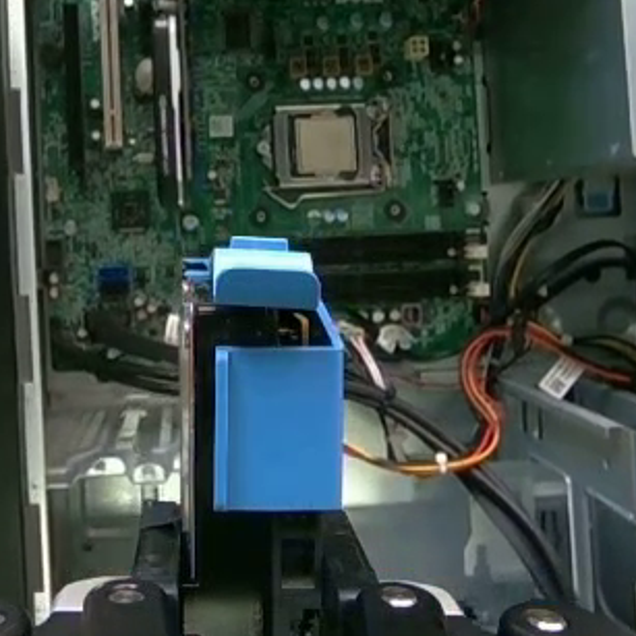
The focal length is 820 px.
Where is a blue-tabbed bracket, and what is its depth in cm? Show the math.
Position in the image: (278, 429)
Edge pixels: (213, 381), (343, 369)
Size in the image = sqrt((343 - 213)**2 + (381 - 369)**2) = 131 px
Physical size ~ 2.0 cm
Distance = focal length * physical size / size in the image = 820 * 2.0 / 131 = 12.5 cm
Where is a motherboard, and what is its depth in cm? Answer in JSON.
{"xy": [278, 98], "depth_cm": 45.4}
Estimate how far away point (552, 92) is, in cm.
38.4
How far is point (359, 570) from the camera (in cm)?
12.2
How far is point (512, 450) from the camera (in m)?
0.420
